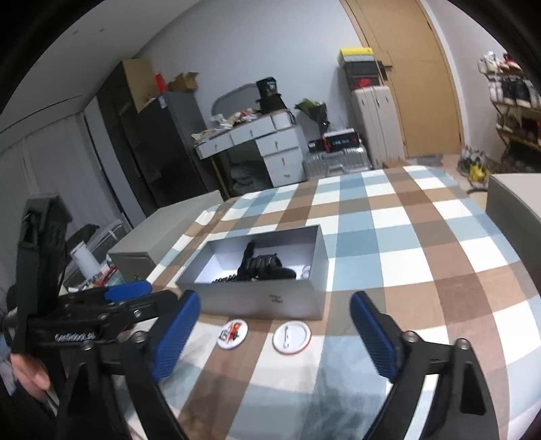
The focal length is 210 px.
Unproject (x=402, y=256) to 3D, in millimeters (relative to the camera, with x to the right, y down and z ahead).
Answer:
(167, 28, 238)

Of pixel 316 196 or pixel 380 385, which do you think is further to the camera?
pixel 316 196

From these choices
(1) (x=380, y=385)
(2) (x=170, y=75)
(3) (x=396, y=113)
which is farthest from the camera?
(2) (x=170, y=75)

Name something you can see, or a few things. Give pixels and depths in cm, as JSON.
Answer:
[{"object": "plain-backed badge", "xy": [291, 337], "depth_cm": 19.7}]

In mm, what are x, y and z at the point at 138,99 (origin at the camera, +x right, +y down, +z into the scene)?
(-1569, -1546, 1609)

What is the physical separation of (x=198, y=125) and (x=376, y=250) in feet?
7.445

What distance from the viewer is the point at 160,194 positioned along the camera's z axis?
2228 millimetres

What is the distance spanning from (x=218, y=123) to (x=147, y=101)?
0.993 m

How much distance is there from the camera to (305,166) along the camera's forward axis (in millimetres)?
1405

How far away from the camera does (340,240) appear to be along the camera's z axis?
1.032 ft

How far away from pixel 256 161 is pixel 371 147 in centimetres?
115.2

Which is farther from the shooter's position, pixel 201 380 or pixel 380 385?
pixel 201 380

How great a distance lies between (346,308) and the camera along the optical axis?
0.685 ft

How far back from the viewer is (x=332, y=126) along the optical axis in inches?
58.87

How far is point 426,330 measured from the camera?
0.145 metres

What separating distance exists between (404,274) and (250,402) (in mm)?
219

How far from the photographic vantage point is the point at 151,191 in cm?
225.2

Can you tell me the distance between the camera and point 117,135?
74.53 inches
